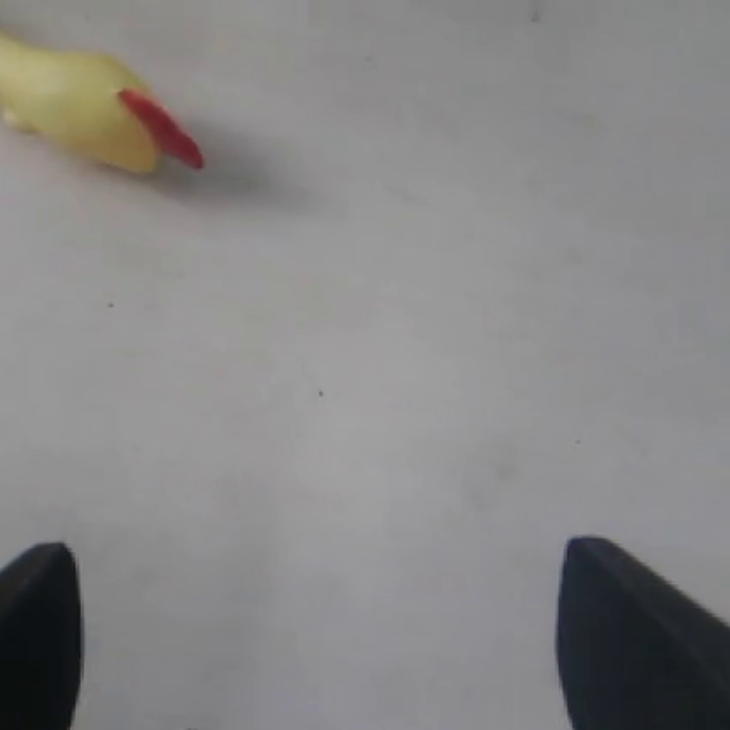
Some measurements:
Euclidean distance to the large yellow rubber chicken from fingertips (inches) = 9.3
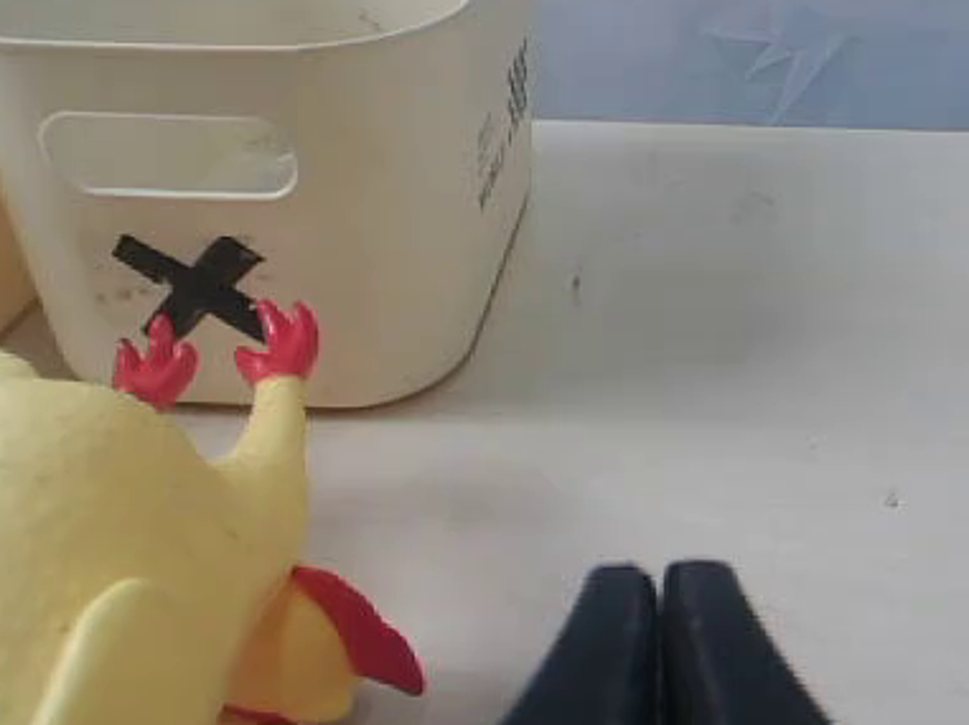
Euclidean distance to the large yellow rubber chicken from fingertips (inches) = 6.0
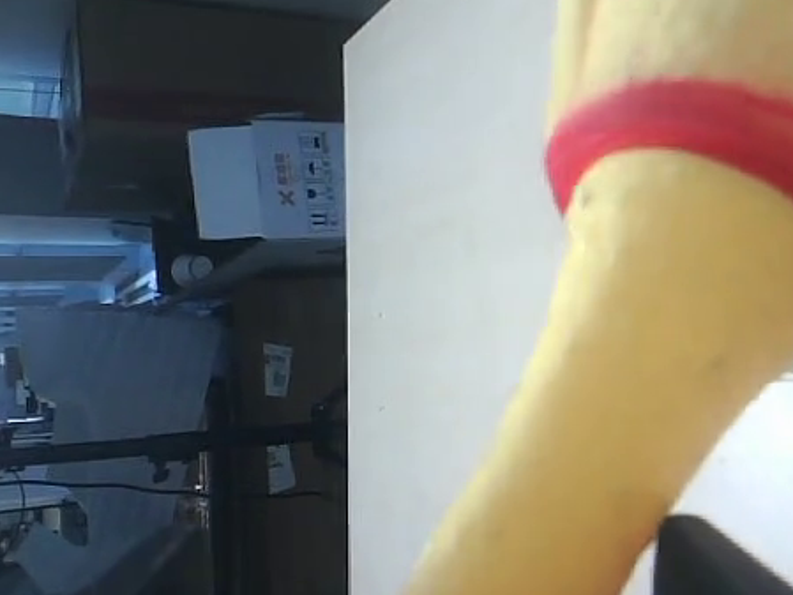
Euclidean distance to the large yellow rubber chicken from fingertips (inches) = 2.8
